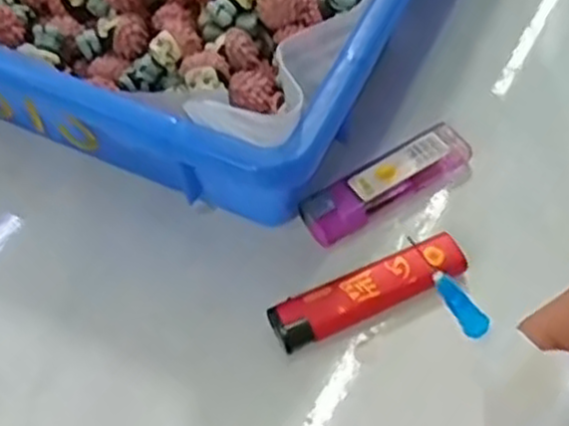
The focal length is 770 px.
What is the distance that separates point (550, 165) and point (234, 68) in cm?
14.7

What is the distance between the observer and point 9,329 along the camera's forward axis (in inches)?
11.64

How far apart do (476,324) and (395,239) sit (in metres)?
0.145

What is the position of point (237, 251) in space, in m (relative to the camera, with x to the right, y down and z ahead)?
(-0.019, 0.015, 0.309)

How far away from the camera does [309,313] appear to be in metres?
0.285

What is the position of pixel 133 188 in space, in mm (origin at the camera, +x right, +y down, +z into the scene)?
(-63, -10, 325)

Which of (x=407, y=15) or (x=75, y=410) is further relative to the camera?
(x=407, y=15)

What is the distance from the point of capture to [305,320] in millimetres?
281

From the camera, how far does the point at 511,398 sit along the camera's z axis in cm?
18.1

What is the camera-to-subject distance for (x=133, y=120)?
10.94 inches

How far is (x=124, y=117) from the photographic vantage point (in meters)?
0.279

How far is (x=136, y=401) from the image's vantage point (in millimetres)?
280

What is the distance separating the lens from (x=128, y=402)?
0.920ft

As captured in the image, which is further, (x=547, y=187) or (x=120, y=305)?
(x=547, y=187)

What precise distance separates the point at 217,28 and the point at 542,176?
0.159 meters

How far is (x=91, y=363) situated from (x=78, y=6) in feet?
0.532

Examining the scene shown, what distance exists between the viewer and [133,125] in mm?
278

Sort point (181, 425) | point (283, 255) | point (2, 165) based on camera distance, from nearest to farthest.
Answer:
1. point (181, 425)
2. point (283, 255)
3. point (2, 165)

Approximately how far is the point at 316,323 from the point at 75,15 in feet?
0.590

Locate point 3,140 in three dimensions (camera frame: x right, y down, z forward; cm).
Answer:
(-12.4, -3.2, 34.6)

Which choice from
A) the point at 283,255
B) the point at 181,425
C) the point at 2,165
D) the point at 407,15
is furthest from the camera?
the point at 407,15

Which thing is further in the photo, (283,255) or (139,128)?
(283,255)

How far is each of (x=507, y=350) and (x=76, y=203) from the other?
0.204m
